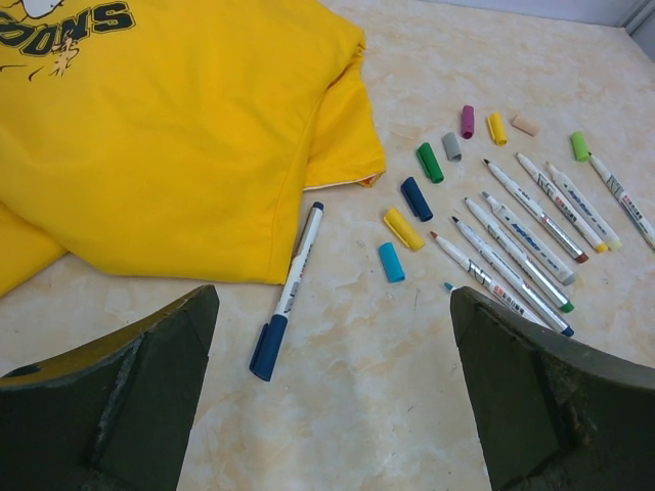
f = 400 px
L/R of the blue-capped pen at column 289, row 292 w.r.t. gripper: Left
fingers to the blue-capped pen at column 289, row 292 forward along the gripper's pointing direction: 2.7 in
